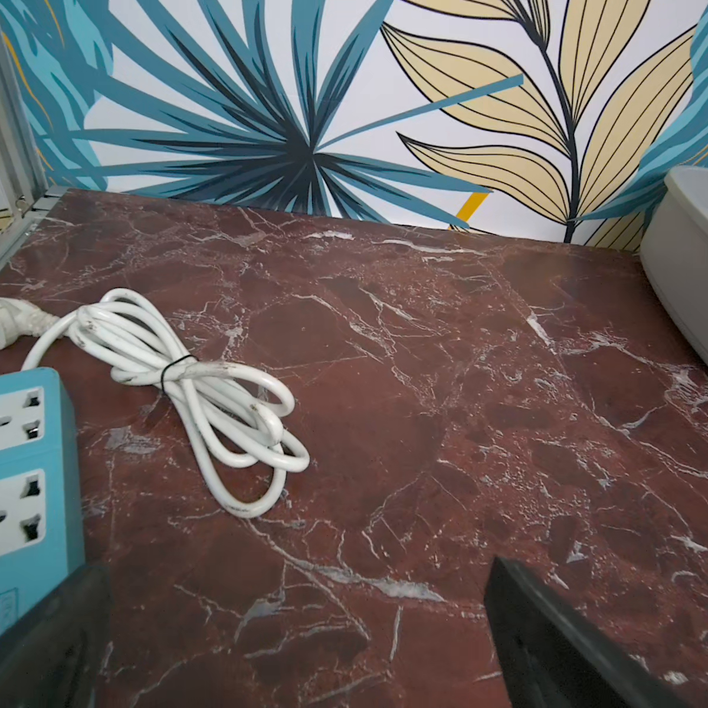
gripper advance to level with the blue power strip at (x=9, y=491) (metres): 0.07
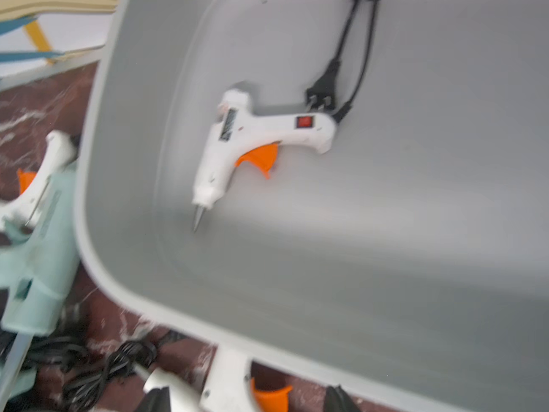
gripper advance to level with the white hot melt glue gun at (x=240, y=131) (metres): 0.20
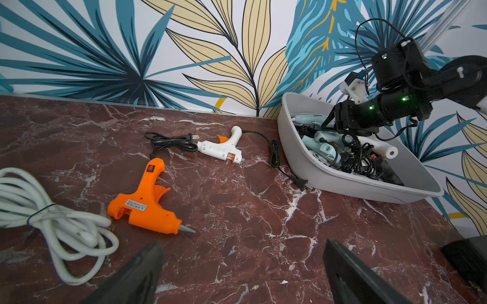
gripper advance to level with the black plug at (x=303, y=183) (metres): 0.27
